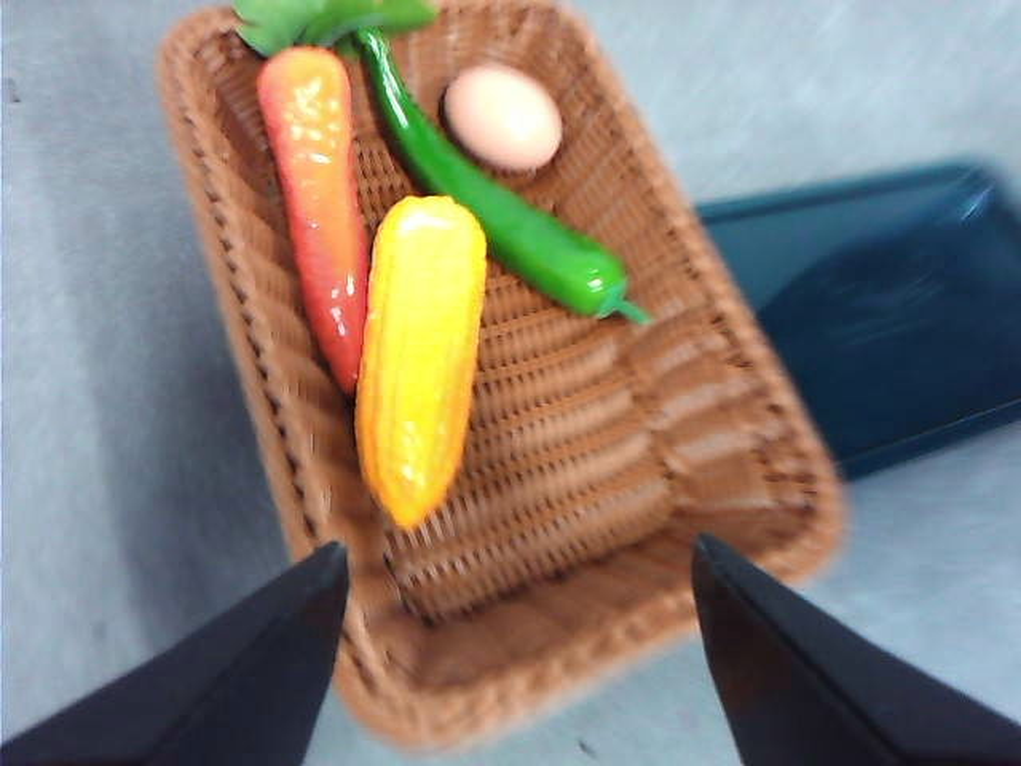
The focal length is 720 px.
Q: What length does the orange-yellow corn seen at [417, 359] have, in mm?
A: My estimate is 135 millimetres.
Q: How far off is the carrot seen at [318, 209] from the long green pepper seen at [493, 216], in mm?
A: Roughly 81 millimetres.
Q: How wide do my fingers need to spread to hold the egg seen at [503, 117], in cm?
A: Looks like 6.1 centimetres.
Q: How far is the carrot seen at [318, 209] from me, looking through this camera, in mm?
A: The depth is 290 millimetres.
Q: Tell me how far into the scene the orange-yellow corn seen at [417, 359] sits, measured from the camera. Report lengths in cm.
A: Maybe 27.2 centimetres.
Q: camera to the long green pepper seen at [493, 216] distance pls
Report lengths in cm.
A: 33.4 centimetres or so.
